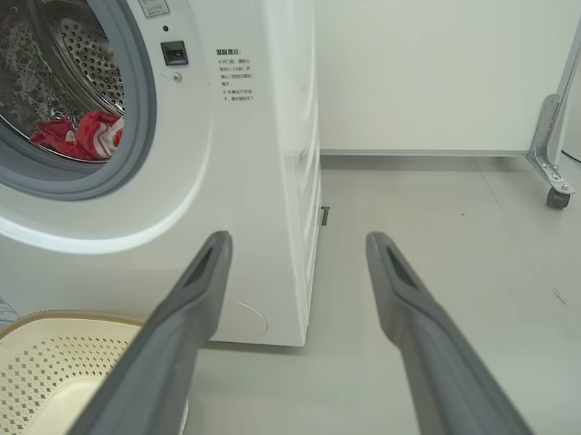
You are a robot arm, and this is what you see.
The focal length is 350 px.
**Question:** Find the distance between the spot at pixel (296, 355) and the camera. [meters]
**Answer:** 0.540 m

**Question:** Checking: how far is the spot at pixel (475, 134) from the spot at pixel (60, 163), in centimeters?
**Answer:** 89.6 cm

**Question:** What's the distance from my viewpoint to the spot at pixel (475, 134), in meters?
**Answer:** 0.877 m

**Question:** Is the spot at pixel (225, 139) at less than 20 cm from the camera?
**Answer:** no

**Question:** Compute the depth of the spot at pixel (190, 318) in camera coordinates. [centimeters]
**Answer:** 7.6 cm

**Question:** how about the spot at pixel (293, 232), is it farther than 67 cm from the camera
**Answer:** no

